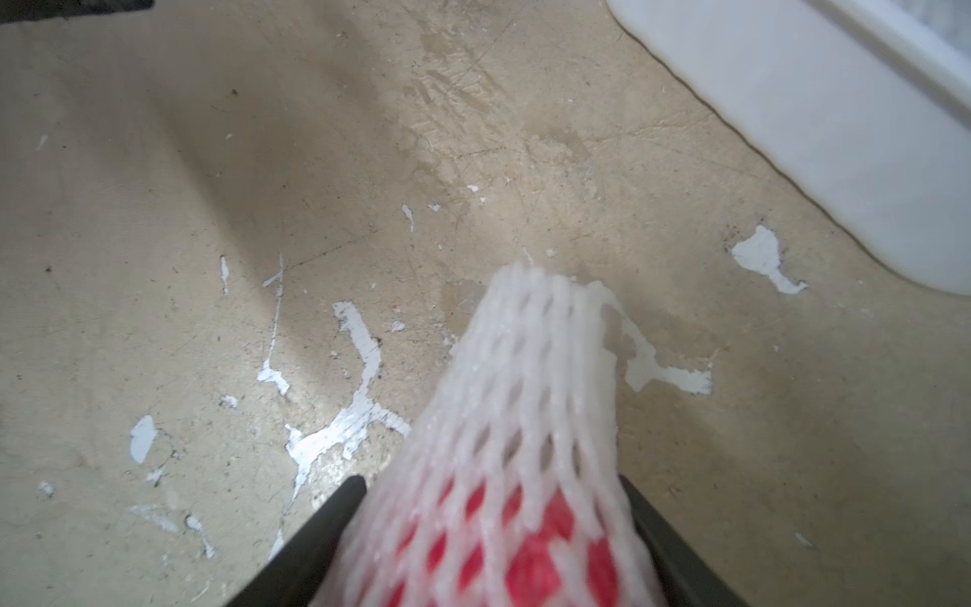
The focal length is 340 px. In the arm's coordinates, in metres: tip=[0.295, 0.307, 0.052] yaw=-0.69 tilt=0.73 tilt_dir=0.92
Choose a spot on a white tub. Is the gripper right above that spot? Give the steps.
White tub: at (837, 81)
Spot straight below the gripper: (489, 469)
Offset right in the picture: about 0.114 m
Offset up in the picture: about 0.118 m
Picture right, in the arm's axes = (cos(yaw), sin(yaw)) = (cos(-0.69), sin(-0.69)) = (0.771, -0.637)
Picture up, in the arm's axes = (-sin(yaw), cos(yaw)) = (0.637, 0.771)
Move = offset right * picture right + offset up * picture up = 0.114 * (0.771, -0.637) + 0.118 * (0.637, 0.771) = (0.163, 0.018) m
Target = tip + move = (0.295, 0.307) + (0.163, 0.018) = (0.458, 0.325) m
Length of the move = sqrt(0.163^2 + 0.018^2) = 0.164 m
Lined up (within 0.02 m)? 0.164 >= 0.02, so no
